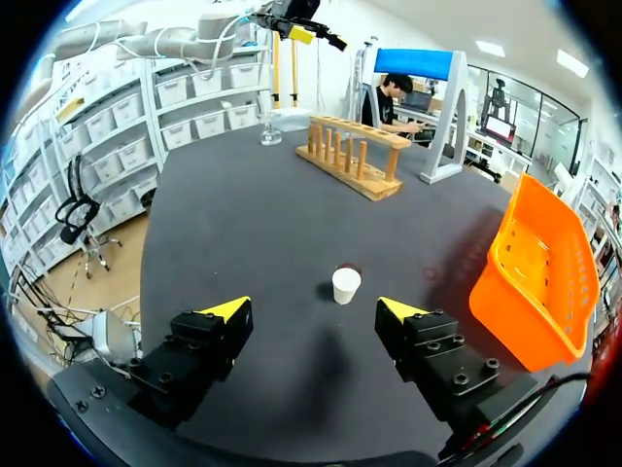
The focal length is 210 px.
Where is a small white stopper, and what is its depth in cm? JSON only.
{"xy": [344, 285], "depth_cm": 14.6}
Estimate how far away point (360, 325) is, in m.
0.145
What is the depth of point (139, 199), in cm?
143.4
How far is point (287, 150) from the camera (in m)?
0.463
